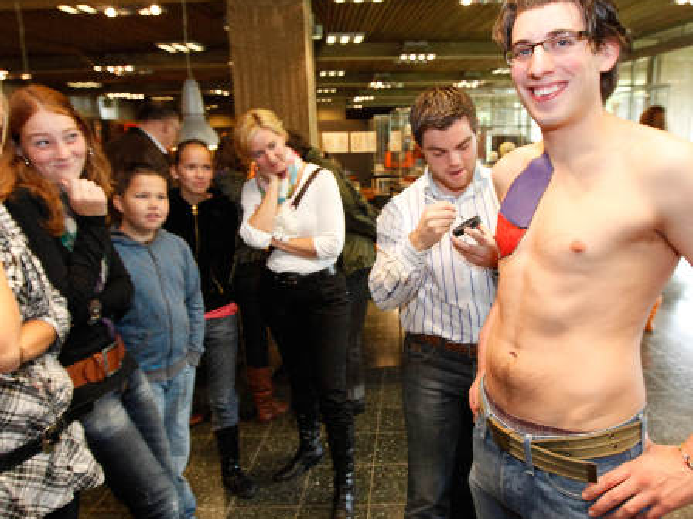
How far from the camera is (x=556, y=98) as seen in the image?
102cm

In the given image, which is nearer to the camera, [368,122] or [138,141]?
[138,141]

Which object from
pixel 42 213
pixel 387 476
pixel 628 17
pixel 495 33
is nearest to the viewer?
pixel 495 33

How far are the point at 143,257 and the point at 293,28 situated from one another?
5.02 metres

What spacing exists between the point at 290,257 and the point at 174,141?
1467 millimetres

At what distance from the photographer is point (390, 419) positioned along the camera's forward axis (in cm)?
349

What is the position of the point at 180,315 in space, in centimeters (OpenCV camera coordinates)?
(-66, 22, 207)

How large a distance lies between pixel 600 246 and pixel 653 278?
0.11 metres

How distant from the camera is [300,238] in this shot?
2442 millimetres

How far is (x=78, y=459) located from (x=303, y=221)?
145 cm

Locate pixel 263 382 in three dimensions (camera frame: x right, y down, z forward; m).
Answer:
(-0.56, 0.82, 3.52)

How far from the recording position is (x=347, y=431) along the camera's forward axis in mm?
2522

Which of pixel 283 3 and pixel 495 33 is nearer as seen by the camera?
pixel 495 33

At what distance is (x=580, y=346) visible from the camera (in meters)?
1.04

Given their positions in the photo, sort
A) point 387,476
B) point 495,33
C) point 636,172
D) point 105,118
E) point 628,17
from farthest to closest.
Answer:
point 105,118 → point 628,17 → point 387,476 → point 495,33 → point 636,172

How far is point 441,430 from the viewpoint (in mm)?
1750

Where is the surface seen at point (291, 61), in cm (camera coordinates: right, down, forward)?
(-65, -231, 620)

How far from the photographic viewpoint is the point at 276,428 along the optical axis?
11.3 ft

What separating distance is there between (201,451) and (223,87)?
49.5ft

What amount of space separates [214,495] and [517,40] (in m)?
2.54

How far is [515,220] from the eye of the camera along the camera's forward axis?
118cm

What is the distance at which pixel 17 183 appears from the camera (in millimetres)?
1486

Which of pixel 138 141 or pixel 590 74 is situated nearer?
pixel 590 74
